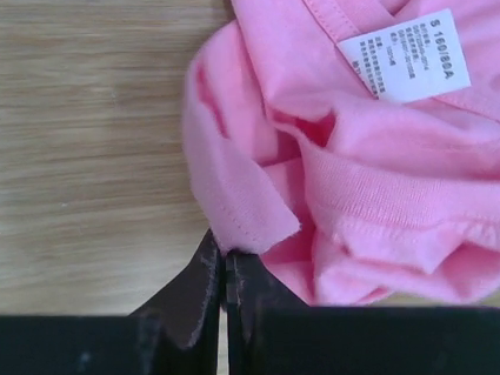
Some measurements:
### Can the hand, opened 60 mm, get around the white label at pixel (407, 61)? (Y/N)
Y

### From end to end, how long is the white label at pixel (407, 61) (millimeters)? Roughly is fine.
44

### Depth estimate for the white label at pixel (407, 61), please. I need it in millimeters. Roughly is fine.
187

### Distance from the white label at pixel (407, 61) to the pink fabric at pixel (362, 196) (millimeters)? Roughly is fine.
65

